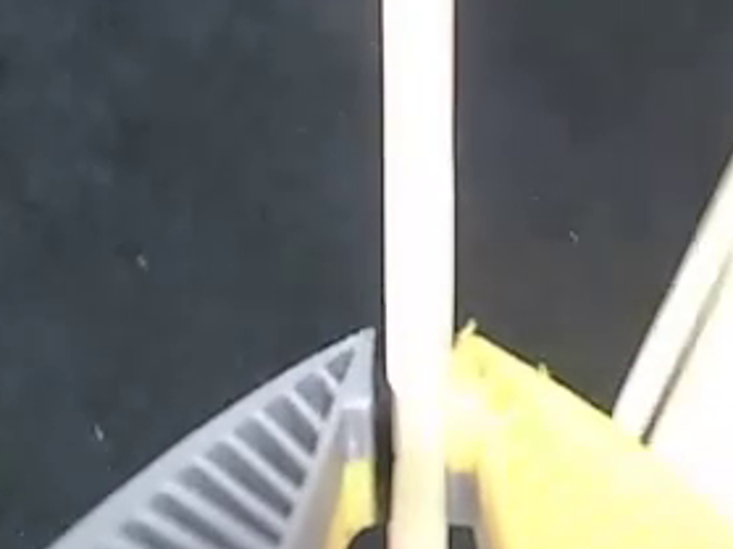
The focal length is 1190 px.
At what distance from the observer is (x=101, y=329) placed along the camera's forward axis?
10.02 inches

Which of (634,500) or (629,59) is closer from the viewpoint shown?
(634,500)

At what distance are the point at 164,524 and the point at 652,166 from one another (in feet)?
0.548

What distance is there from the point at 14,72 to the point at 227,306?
6.3 cm

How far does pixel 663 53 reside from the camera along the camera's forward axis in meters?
0.240

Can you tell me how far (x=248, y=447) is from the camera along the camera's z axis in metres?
0.114

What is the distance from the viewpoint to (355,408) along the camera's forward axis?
121 millimetres

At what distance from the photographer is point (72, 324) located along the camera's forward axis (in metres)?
0.254

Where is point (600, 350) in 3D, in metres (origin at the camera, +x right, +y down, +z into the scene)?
(0.050, 0.016, 0.254)

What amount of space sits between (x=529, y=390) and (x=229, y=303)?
13.3 centimetres

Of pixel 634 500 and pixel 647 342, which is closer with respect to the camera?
pixel 634 500

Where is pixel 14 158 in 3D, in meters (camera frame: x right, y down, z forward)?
(-0.071, -0.023, 0.246)

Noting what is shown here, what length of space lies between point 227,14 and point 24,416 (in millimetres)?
94

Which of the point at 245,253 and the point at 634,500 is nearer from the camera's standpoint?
the point at 634,500

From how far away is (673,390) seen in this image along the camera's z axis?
25.7 cm

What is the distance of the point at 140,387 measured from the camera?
257mm

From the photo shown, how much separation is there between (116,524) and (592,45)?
0.166 meters

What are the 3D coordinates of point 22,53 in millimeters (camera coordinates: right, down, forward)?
(-68, -44, 240)

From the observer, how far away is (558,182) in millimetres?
246

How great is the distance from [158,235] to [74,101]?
32mm

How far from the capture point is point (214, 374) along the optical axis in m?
0.256
